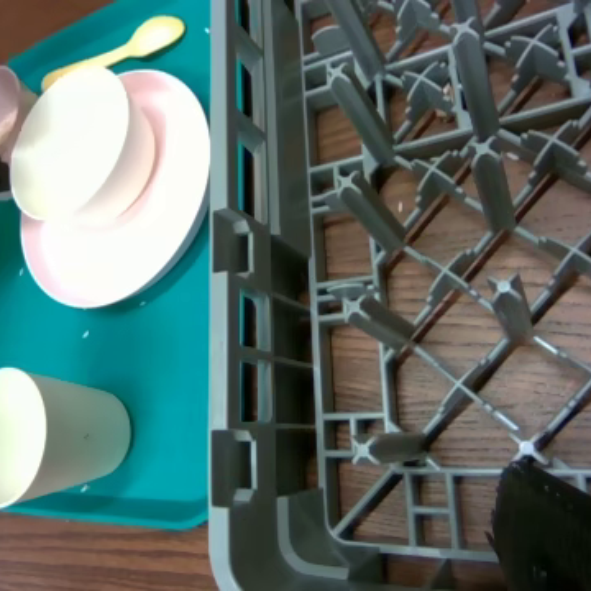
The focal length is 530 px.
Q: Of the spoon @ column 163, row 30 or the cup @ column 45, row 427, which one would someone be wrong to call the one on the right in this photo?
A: The cup.
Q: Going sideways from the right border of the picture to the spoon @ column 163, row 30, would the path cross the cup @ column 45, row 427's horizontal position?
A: No.
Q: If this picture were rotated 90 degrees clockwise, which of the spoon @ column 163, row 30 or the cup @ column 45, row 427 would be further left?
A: The cup.
